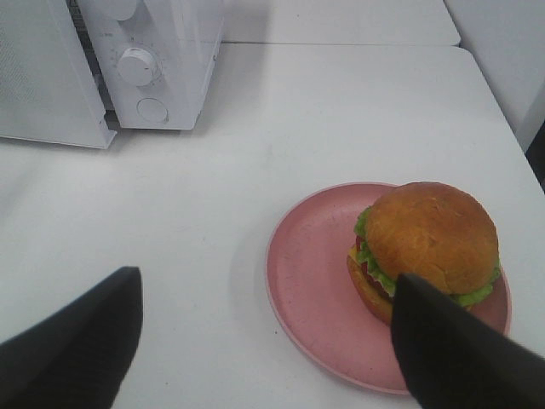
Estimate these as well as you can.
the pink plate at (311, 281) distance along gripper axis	22.6 cm.
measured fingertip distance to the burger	20.7 cm.
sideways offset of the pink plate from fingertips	Right 3.4 cm.
